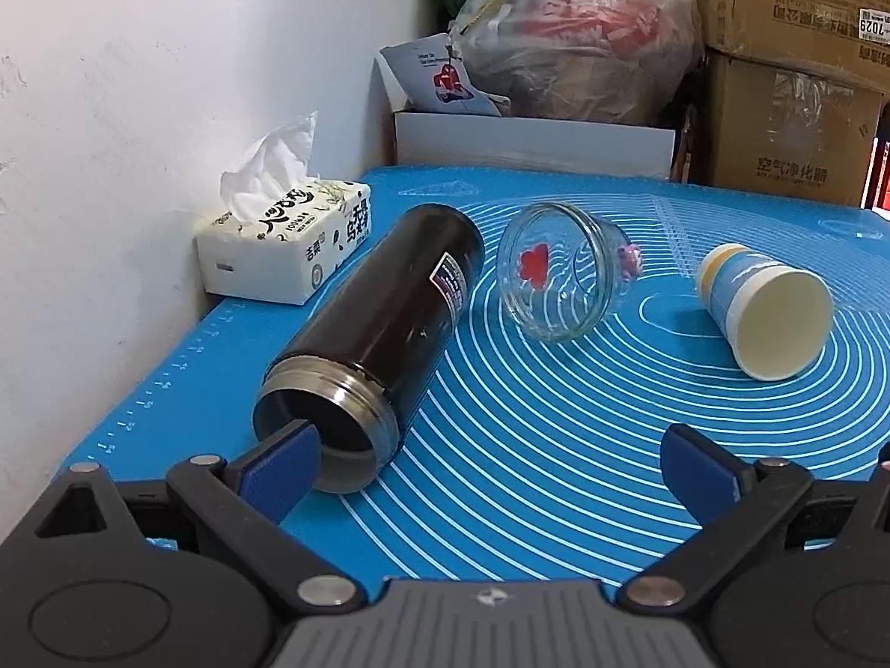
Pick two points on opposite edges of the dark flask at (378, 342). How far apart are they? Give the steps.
Real span ≈ 5.9 cm
Edges: (326, 299), (428, 383)
Span in pixels = √((428 - 326)² + (383 - 299)²) = 132 px
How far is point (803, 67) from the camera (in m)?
0.54
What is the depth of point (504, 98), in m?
0.63
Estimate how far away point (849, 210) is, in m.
0.61
